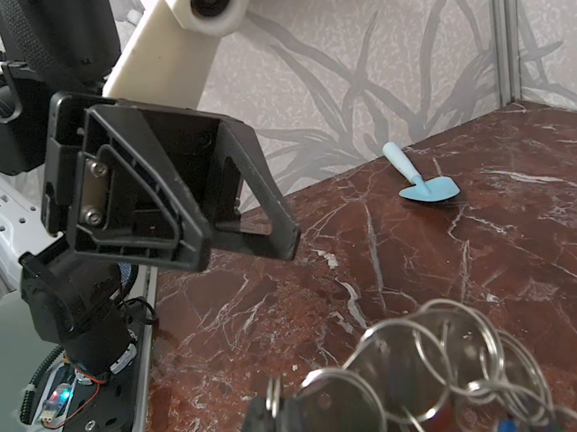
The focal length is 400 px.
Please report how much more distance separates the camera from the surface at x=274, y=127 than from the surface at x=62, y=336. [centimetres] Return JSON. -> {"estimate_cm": 36.9}
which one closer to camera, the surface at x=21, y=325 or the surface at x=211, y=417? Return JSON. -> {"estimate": "surface at x=211, y=417"}
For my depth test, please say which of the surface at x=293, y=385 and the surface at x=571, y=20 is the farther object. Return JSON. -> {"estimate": "surface at x=571, y=20"}
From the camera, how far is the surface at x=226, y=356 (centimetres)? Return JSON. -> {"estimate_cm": 43.5}
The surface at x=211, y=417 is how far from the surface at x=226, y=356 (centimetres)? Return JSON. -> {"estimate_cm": 6.7}
